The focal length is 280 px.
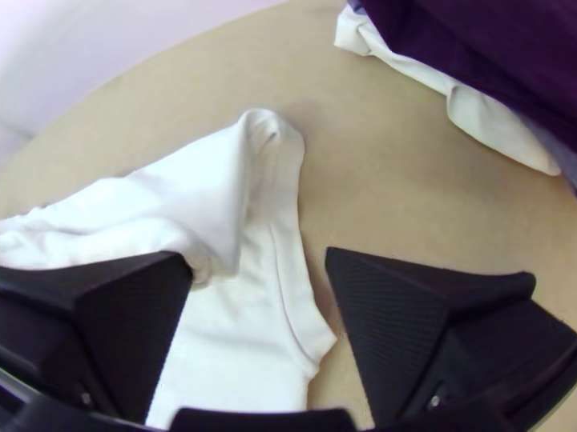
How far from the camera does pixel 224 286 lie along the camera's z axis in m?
0.205

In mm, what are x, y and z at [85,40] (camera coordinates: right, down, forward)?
(-337, -286, 293)

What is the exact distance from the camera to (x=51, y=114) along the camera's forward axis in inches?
16.63

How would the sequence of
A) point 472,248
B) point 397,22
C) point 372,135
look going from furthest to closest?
point 372,135
point 472,248
point 397,22

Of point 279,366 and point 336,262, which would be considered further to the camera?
point 279,366

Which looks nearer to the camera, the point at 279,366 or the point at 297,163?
the point at 279,366

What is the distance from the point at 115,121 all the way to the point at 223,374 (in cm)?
31.2

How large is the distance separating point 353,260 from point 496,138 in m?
0.172

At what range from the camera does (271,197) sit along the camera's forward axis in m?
0.210

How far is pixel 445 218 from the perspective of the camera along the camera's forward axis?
0.174 m

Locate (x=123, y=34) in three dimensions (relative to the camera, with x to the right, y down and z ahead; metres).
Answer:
(-0.265, -0.290, 0.314)

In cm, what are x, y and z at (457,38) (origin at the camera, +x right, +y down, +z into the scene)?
(10.3, -9.9, 11.3)

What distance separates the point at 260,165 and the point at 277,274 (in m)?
0.084

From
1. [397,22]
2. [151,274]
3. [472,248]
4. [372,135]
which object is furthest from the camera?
[372,135]

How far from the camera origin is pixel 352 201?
7.64 inches

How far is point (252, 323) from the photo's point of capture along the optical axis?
19.3 cm

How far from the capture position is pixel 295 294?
0.623 ft

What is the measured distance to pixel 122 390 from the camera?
0.171 ft

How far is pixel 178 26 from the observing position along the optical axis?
334 mm

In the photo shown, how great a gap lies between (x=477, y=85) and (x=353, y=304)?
156 millimetres

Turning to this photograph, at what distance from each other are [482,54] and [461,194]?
3.97 inches

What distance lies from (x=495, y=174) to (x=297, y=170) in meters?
0.160
